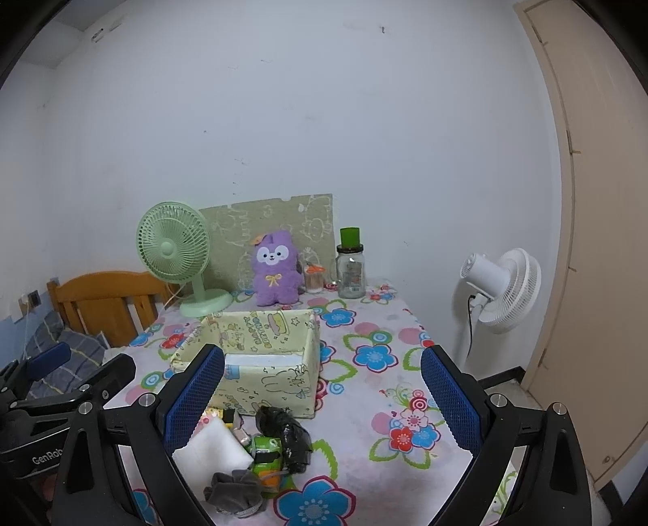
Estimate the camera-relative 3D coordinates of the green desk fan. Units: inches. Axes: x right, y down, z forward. (-13.9, -3.0, 20.4)
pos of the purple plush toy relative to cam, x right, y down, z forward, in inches (-4.6, 0.3, 25.8)
